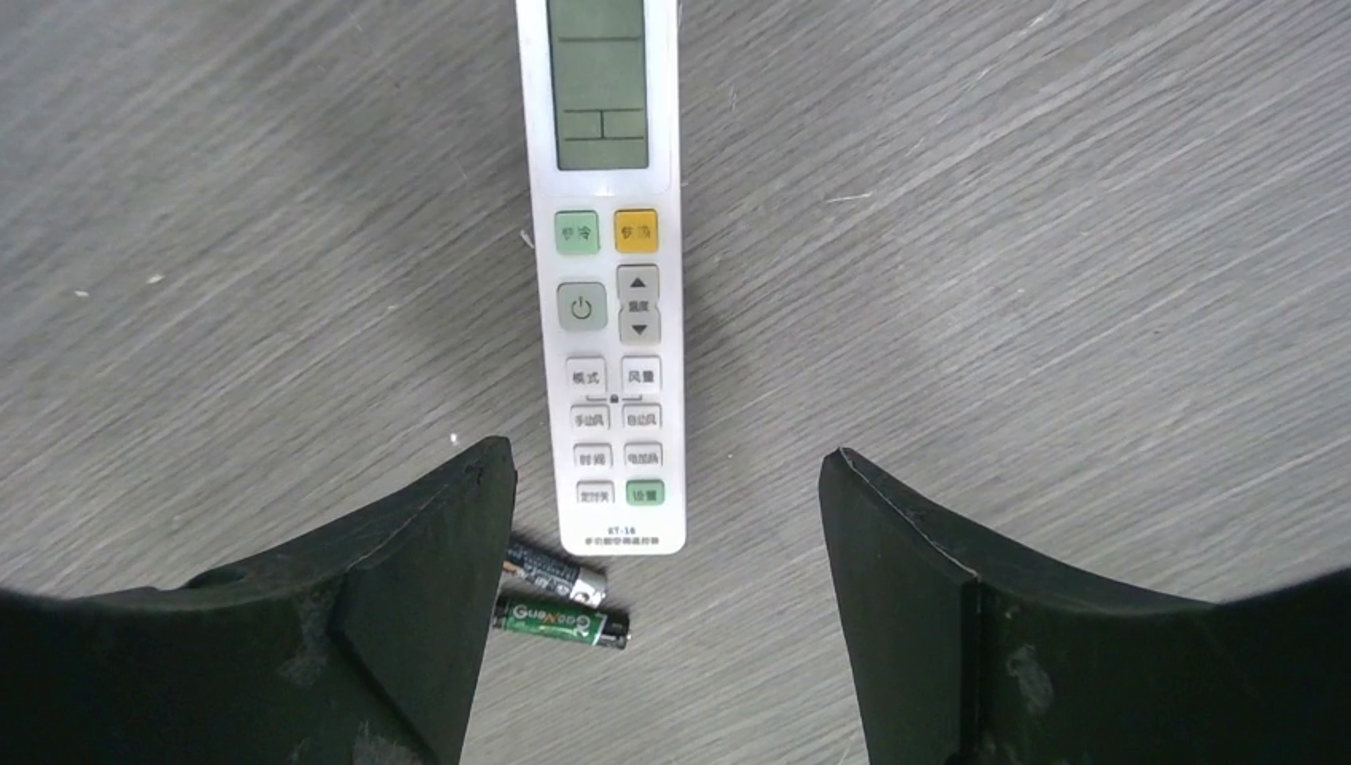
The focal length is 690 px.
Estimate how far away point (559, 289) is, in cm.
16.9
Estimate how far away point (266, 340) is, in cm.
19.3
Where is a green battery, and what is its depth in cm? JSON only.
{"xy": [569, 622], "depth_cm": 21.4}
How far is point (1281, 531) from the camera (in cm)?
21.3
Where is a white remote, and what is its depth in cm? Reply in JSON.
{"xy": [598, 43], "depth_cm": 15.1}
